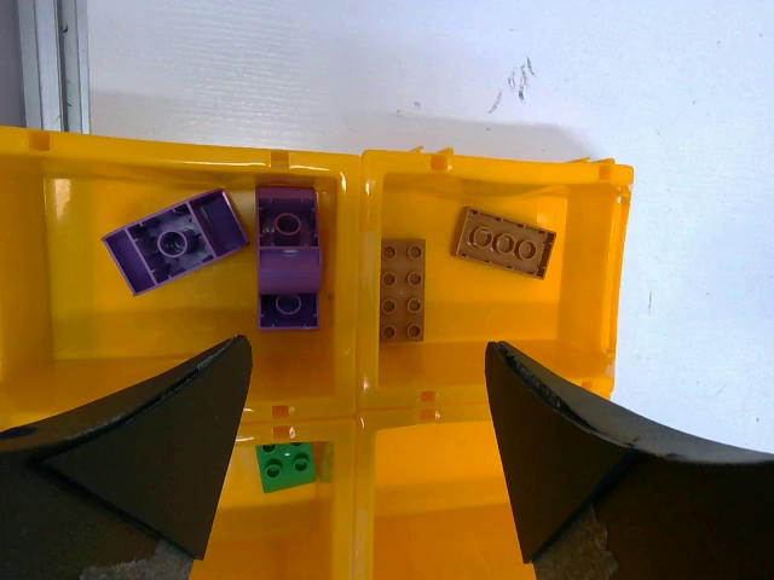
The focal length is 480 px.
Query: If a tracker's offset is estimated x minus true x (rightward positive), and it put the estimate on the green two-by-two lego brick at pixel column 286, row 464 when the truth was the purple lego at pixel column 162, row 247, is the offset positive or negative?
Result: positive
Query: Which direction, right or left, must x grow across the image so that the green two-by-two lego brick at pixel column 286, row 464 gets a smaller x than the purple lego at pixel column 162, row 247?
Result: left
